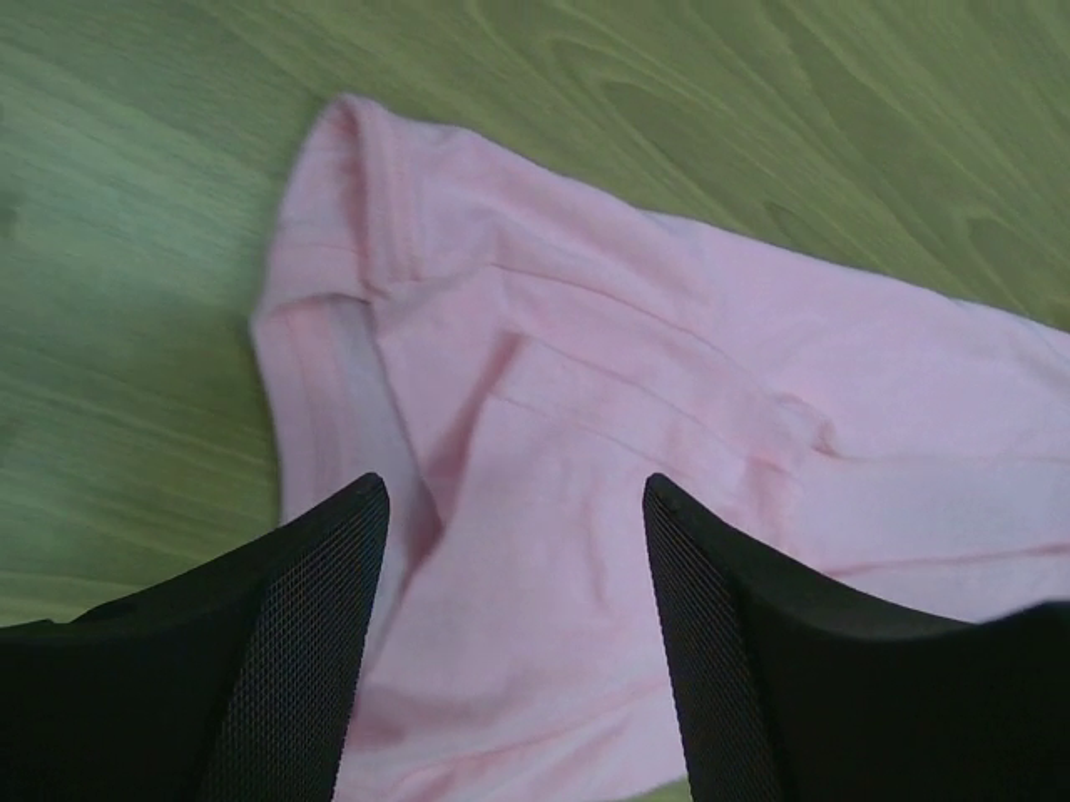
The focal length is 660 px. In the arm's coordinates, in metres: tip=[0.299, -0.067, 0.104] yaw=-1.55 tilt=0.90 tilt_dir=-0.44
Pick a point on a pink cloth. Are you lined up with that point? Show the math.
Pink cloth: pixel (492, 335)
Spot straight below the gripper: (399, 442)
Gap right in the picture ~ 0.034 m
Gap up in the picture ~ 0.036 m
Picture right, in the arm's axes = (cos(yaw), sin(yaw)) = (cos(-1.55), sin(-1.55)) = (0.021, -1.000)
Picture up, in the arm's axes = (-sin(yaw), cos(yaw)) = (1.000, 0.021)
Move = gap right * picture right + gap up * picture up = 0.034 * (0.021, -1.000) + 0.036 * (1.000, 0.021) = (0.037, -0.033) m
Target = tip + move = (0.299, -0.067) + (0.037, -0.033) = (0.336, -0.100) m
Distance to move = sqrt(0.037**2 + (-0.033)**2) = 0.050 m
Lined up (within 0.02 m)? 0.050 >= 0.02, so no
